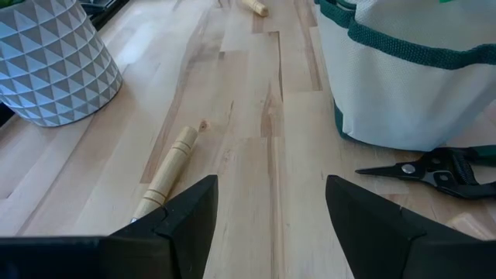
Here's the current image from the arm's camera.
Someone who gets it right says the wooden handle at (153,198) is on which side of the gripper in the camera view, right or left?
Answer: left
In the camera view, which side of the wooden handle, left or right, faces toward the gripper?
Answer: right
